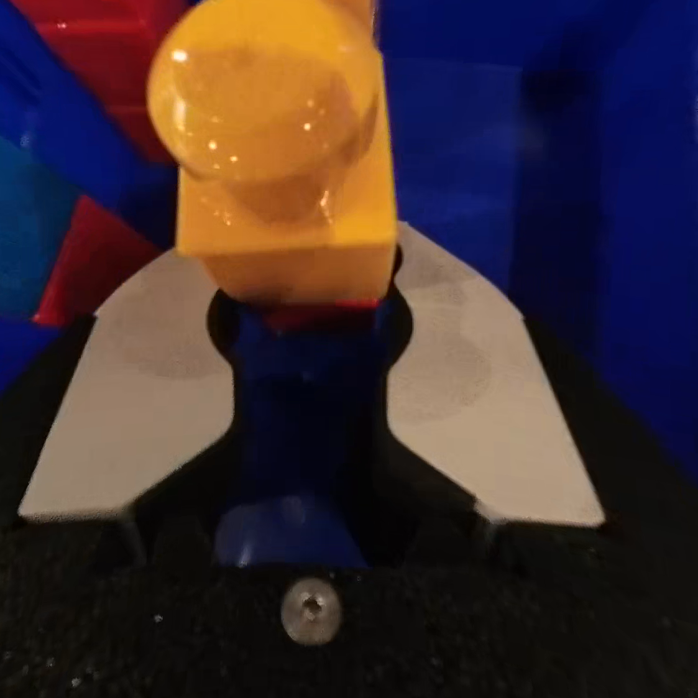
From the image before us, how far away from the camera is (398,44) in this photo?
0.184 m

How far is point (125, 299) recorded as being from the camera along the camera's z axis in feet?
0.307

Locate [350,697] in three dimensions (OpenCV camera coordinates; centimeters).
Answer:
(0.0, 3.0, 5.0)

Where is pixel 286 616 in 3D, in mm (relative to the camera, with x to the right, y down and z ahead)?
(-7, 26, 55)

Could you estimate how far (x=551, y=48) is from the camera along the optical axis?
178 mm

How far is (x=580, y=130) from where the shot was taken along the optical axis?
186 mm

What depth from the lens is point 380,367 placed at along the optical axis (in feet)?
0.589

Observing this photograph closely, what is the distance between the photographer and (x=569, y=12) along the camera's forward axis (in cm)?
16.1

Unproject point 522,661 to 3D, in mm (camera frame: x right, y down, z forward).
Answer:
(15, 28, 54)

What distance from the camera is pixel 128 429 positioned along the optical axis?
7.3 cm

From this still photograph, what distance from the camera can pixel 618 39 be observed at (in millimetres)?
170

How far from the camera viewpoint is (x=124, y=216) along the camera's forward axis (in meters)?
0.186
